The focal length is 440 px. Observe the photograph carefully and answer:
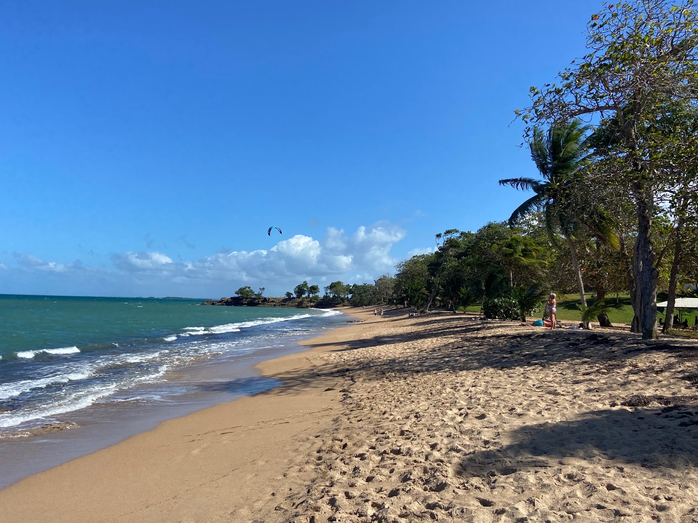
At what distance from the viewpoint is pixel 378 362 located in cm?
1378

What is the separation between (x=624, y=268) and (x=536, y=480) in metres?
18.6

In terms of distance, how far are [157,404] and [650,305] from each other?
12237 mm

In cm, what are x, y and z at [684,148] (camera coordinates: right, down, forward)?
(807, -271, 1060)

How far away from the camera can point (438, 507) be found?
12.5 ft

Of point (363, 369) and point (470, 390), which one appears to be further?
point (363, 369)

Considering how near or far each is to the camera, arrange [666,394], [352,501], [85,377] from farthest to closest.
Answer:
1. [85,377]
2. [666,394]
3. [352,501]

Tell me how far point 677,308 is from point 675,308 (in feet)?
1.39

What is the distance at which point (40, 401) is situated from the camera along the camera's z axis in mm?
10660

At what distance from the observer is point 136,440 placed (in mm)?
7604

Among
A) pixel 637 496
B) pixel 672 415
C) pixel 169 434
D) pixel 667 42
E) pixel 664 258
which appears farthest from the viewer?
pixel 664 258

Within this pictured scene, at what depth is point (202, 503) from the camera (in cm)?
484

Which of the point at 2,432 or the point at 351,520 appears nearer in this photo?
the point at 351,520

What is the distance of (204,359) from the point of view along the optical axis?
59.9 feet

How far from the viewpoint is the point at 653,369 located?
24.0 ft

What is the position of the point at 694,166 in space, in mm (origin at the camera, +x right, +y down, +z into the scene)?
(8211, -2246, 10454)

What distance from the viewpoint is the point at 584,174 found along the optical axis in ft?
40.7

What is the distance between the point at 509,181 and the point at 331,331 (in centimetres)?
1727

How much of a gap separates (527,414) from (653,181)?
8160 mm

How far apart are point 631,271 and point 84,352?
78.1 feet

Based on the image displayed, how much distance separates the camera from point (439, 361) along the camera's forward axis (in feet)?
40.4

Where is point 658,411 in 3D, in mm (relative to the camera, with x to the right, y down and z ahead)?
(3783, 1839, 5320)

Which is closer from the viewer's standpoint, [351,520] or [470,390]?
[351,520]
